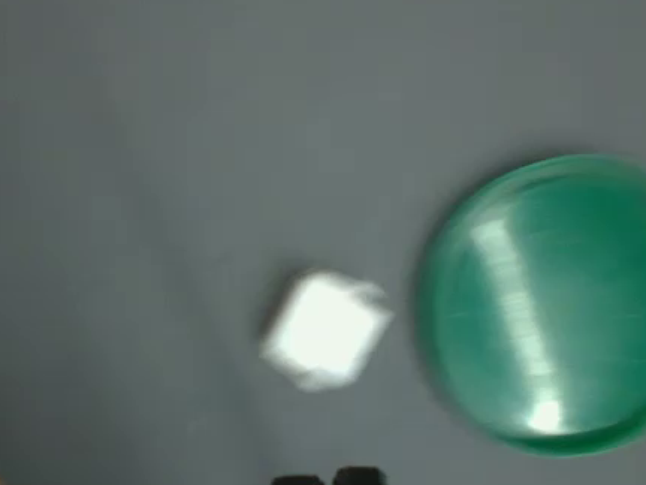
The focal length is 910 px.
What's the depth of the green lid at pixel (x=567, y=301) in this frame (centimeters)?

~25.6 centimeters

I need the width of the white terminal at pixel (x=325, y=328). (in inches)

~1.1 inches

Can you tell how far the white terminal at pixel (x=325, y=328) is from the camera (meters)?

~0.240 meters

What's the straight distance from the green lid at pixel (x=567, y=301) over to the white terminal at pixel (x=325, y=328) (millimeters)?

~71 millimeters

